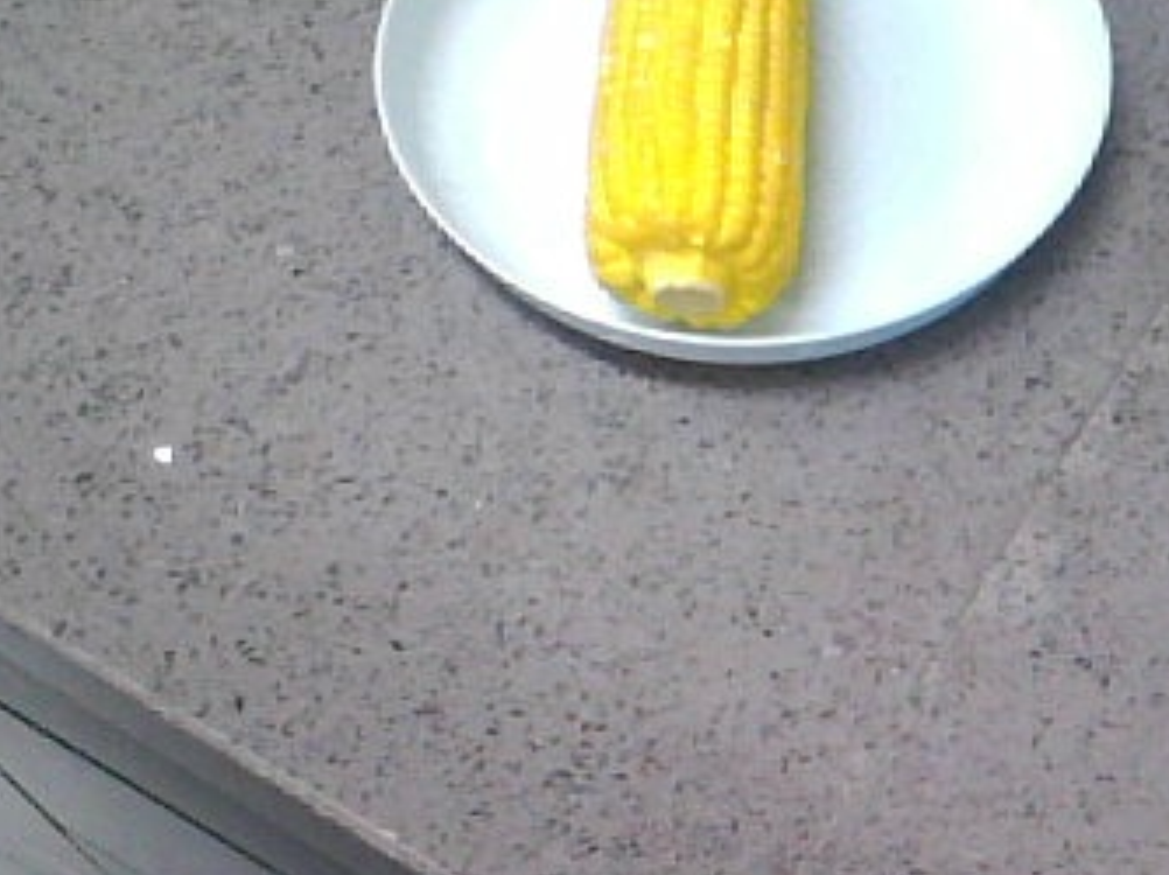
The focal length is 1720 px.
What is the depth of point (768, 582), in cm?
38.6
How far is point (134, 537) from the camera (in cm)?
38.7
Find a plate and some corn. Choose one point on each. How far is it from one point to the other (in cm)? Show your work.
Plate: at (960, 99), depth ≈ 45.1 cm
Corn: at (705, 64), depth ≈ 39.3 cm
Offset across the image ≈ 6.4 cm
Depth offset = 45.1 − 39.3 = 5.8 cm
Straight-line distance = √(offset across the image² + depth offset²) = √(6.4² + 5.8²) = 8.6 cm
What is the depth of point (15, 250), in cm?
42.3
